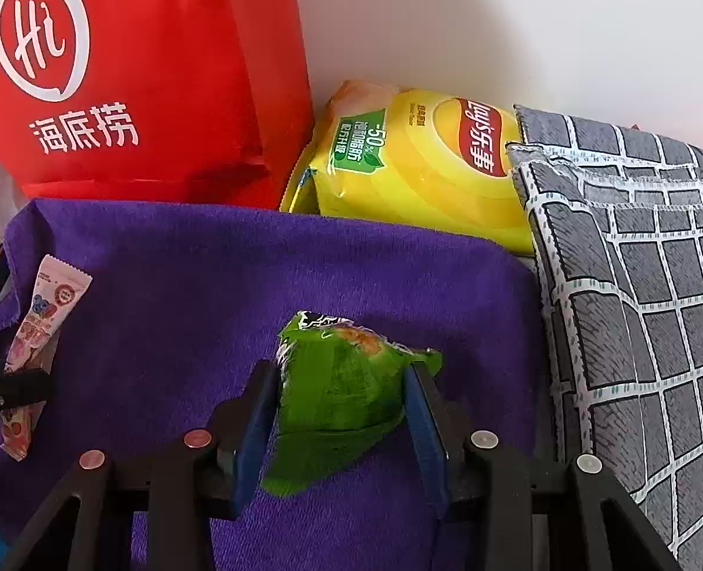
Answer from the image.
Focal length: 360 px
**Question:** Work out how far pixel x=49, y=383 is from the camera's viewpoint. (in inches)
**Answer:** It's 5.7 in away.

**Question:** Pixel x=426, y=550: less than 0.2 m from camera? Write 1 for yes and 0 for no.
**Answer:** 1

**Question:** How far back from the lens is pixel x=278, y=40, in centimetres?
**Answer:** It's roughly 15.0 cm from the lens.

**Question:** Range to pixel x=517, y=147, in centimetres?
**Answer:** Approximately 16.2 cm.

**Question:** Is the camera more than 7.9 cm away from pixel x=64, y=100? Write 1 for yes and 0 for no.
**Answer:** 1

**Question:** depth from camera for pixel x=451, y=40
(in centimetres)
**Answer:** 19.6 cm from the camera.

